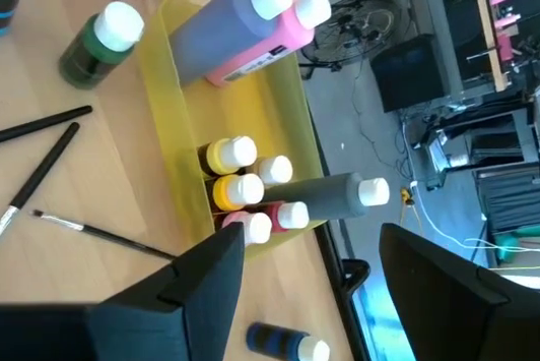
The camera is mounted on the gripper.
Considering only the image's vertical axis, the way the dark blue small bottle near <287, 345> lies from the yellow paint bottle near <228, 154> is down.
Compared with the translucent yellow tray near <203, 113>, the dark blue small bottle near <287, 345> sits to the right in the photo.
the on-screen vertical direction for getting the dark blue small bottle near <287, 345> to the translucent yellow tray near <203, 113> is up
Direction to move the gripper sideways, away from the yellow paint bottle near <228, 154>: right.
